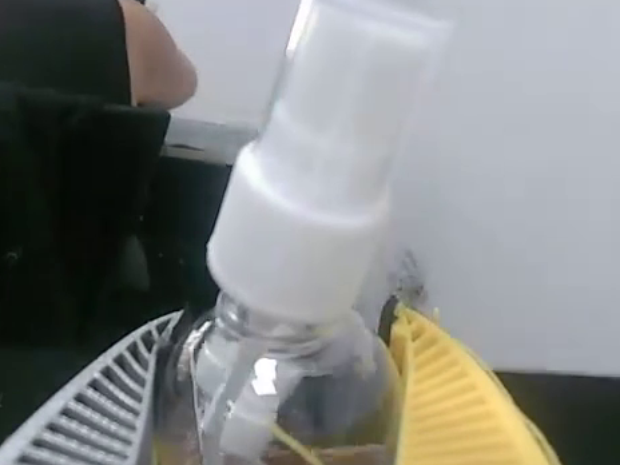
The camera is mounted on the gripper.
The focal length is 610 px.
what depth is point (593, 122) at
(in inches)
About 40.8 inches.

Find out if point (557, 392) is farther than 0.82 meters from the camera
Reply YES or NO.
NO

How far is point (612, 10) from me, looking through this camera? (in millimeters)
Its depth is about 1010 millimeters.

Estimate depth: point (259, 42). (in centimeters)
Roughly 185.7 centimeters from the viewpoint.

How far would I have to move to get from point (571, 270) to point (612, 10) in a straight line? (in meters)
About 0.432 meters.

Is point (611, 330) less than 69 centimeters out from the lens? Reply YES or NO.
NO

